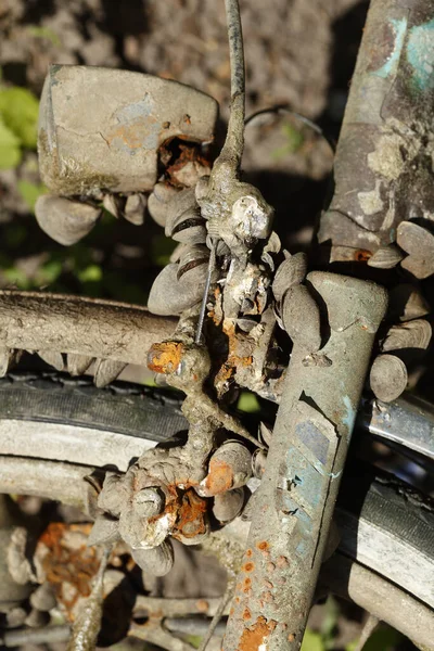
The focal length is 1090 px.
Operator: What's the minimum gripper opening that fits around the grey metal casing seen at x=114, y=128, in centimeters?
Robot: 5.9 cm
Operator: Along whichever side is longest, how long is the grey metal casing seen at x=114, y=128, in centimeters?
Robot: 8.5 cm
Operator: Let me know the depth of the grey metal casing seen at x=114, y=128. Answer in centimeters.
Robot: 50.6 cm
